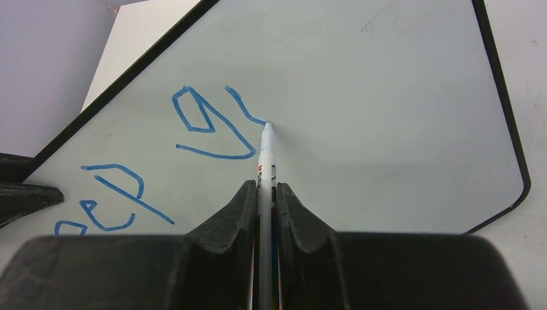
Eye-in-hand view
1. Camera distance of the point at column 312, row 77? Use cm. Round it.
18 cm.
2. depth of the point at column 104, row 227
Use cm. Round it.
21 cm.
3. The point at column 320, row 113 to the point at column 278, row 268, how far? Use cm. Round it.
12 cm.
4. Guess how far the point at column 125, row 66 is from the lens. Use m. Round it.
0.64 m.
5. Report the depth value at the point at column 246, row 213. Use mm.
99 mm.
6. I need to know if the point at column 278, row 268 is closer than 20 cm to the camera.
Yes.
